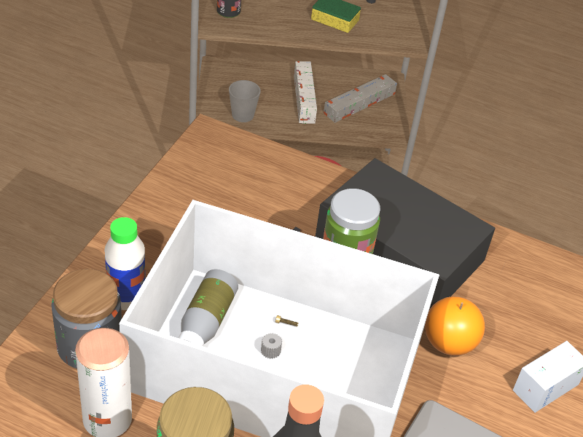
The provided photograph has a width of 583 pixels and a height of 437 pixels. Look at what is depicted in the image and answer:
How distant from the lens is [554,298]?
1291mm

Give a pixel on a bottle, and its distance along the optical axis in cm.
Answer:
[125, 259], 115.6 cm

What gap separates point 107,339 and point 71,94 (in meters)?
1.94

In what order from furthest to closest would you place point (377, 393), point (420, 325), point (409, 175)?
1. point (409, 175)
2. point (377, 393)
3. point (420, 325)

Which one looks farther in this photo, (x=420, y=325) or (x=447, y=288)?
(x=447, y=288)

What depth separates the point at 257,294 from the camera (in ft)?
4.10

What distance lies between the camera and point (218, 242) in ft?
4.00

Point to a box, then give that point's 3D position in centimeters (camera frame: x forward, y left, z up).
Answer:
[420,227], at (126.9, -16.2, -1.1)

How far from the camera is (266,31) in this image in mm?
2204

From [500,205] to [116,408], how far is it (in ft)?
5.91

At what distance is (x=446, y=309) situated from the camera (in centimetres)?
118.1

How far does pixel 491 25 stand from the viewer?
3274 millimetres

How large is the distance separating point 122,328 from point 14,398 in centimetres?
16.5

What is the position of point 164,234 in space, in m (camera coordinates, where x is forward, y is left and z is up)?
(1.310, 0.165, -0.021)

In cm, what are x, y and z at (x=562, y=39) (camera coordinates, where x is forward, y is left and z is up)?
(325.2, -87.4, 57.6)

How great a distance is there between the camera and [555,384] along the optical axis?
1.14 m

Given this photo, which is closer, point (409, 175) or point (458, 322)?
point (458, 322)

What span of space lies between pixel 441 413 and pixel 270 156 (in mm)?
471

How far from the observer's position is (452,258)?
1237 millimetres
